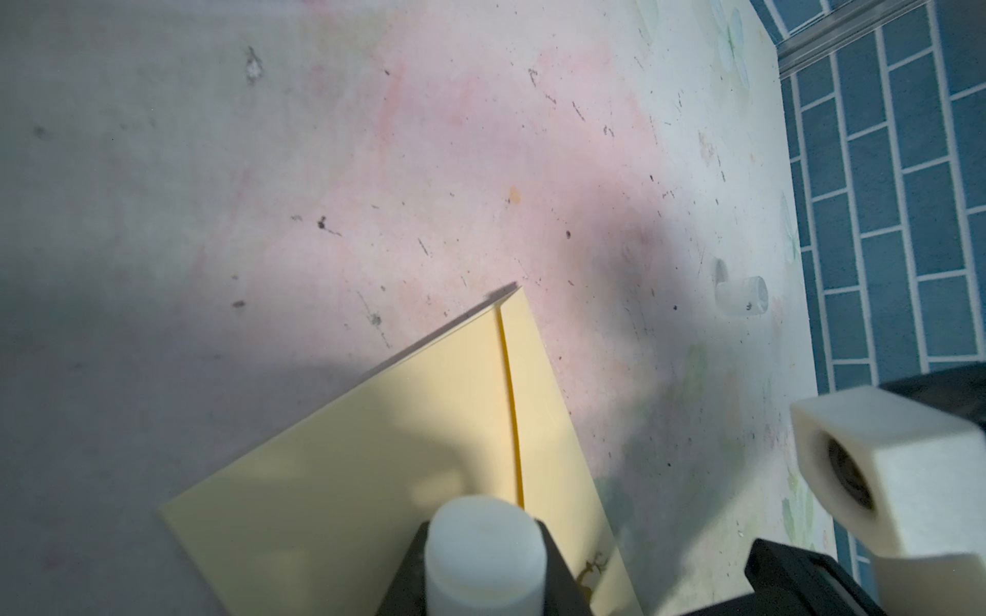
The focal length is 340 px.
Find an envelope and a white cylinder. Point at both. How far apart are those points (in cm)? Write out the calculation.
Envelope: pixel (296, 529), depth ≈ 7.9 cm
White cylinder: pixel (484, 546), depth ≈ 6.1 cm
Difference across the image ≈ 4.4 cm
Depth difference = 7.9 − 6.1 = 1.8 cm
Total distance = √(difference across the image² + depth difference²) = √(4.4² + 1.8²) = 4.8 cm
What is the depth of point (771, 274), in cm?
35.5
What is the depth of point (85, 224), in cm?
6.4
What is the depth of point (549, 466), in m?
0.130
